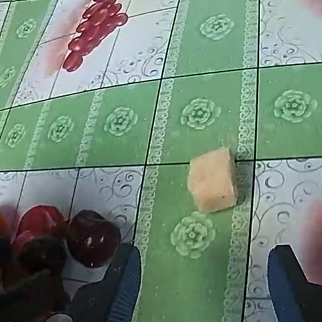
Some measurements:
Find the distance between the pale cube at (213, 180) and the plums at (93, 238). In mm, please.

64

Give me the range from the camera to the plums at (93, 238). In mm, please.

167

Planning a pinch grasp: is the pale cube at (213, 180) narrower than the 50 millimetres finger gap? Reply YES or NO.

YES.

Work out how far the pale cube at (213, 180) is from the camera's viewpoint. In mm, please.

159

